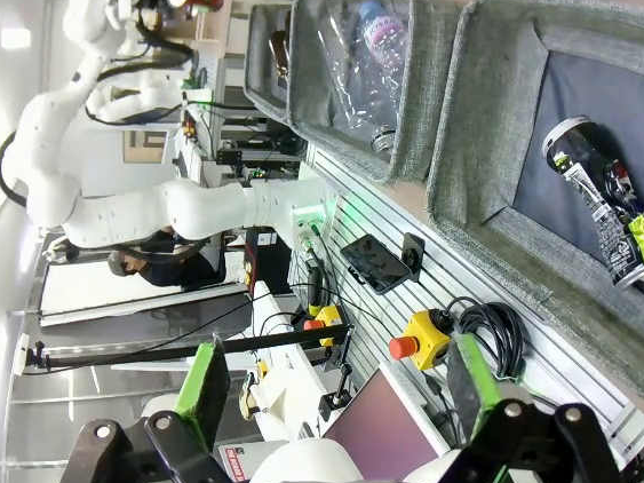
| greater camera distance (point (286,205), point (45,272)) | point (45,272) |
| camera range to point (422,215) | 51.8 centimetres |
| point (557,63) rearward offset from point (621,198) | 6.1 centimetres |
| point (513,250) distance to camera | 36.8 centimetres |
